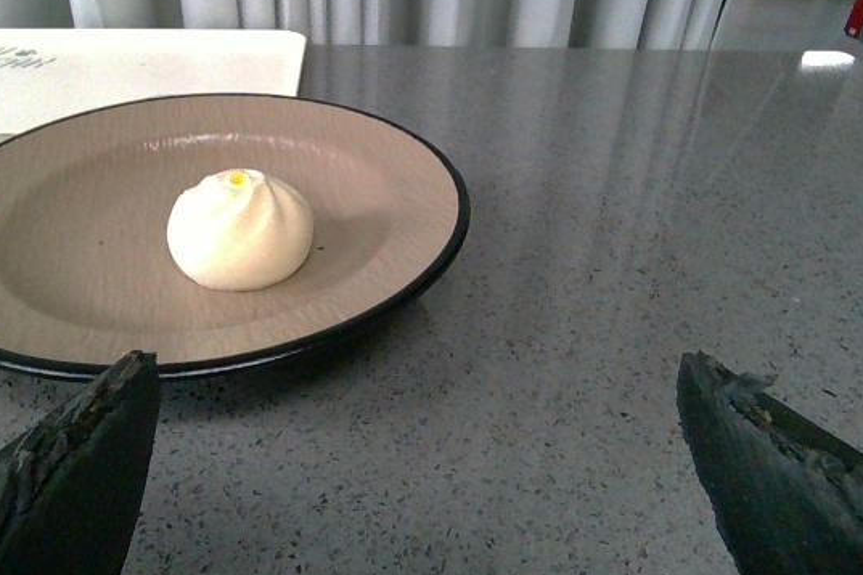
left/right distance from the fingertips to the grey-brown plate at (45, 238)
Left: 13.9 centimetres
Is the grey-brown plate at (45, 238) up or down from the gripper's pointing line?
Down
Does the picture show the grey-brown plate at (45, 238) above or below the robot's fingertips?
Above
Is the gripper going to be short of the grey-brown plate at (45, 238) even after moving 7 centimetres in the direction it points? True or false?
True
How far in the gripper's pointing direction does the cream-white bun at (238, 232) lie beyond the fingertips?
12.9 centimetres
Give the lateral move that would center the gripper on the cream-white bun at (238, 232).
Left: 5.1 centimetres
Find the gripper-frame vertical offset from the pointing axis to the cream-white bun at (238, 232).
Down: 5.1 centimetres
